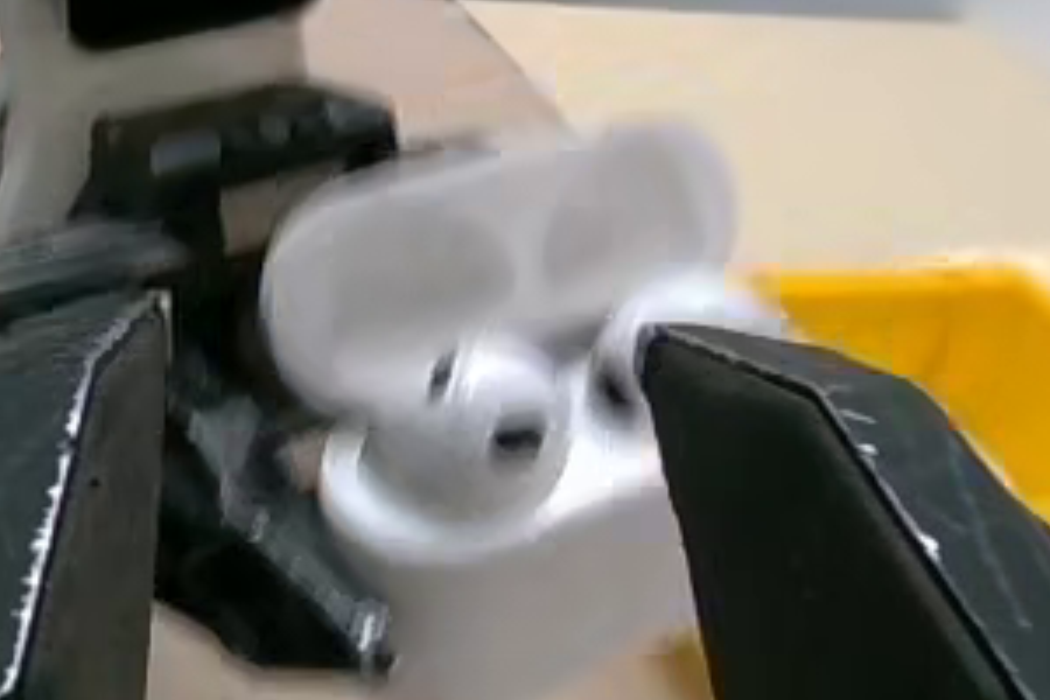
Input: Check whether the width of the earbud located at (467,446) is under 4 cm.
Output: Yep
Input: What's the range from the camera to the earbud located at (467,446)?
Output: 12.4 cm
